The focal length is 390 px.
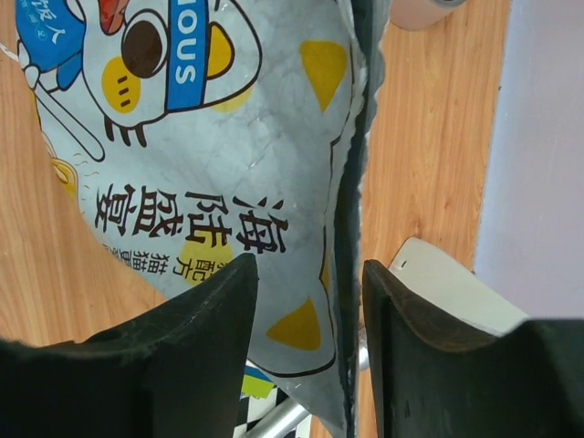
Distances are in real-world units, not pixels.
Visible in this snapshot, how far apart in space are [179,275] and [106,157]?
0.069m

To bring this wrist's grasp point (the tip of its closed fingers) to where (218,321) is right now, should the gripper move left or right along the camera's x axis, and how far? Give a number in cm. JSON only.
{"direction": "left", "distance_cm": 2.5}

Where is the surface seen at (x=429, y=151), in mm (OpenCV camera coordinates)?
(193, -95, 533)

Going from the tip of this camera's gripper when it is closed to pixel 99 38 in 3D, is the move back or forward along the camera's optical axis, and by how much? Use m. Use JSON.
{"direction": "forward", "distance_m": 0.026}

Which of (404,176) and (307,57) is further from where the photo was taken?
(404,176)

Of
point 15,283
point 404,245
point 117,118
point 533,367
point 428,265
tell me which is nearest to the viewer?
point 533,367

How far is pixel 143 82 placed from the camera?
0.547 ft

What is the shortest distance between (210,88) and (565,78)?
1.889 feet

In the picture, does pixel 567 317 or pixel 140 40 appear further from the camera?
pixel 567 317

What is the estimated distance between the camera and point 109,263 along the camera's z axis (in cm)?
35.5

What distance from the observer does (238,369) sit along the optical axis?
0.121 m

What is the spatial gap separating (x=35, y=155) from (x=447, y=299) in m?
0.439

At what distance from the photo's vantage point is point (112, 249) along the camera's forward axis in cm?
19.1

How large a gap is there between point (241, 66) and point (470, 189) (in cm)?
54.6

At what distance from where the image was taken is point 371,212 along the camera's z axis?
50.2 cm

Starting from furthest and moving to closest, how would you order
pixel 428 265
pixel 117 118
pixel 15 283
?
pixel 428 265 > pixel 15 283 > pixel 117 118

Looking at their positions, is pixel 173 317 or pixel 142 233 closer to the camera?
pixel 173 317

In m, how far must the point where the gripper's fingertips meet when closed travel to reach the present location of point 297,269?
0.006

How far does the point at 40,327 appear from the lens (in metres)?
0.338

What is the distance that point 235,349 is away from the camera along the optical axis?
0.118 m

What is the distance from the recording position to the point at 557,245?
0.554m

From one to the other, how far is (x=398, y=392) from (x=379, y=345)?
25 mm

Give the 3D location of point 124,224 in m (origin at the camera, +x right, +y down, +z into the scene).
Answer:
(-0.078, 0.003, 0.190)

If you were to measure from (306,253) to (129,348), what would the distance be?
86 millimetres

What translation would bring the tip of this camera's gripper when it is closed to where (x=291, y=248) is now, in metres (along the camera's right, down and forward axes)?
(-0.006, -0.006, 0.003)

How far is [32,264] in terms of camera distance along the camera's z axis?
325 millimetres

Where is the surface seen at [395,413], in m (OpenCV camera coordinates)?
(0.022, 0.041, 0.081)
